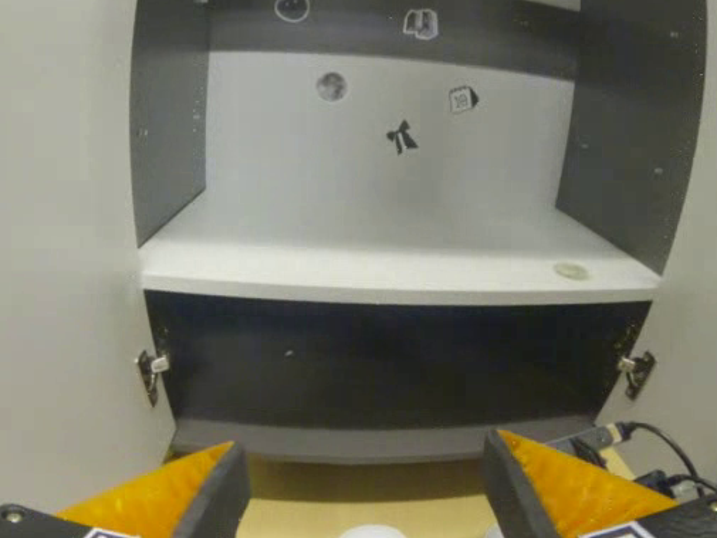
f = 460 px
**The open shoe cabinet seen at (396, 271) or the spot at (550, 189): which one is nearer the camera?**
open shoe cabinet seen at (396, 271)

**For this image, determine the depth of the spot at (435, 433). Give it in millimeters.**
439

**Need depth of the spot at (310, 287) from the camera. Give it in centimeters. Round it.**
35

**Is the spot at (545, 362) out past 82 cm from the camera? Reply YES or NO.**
NO.

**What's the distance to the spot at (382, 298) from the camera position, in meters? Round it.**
0.36

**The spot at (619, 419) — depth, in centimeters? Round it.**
42

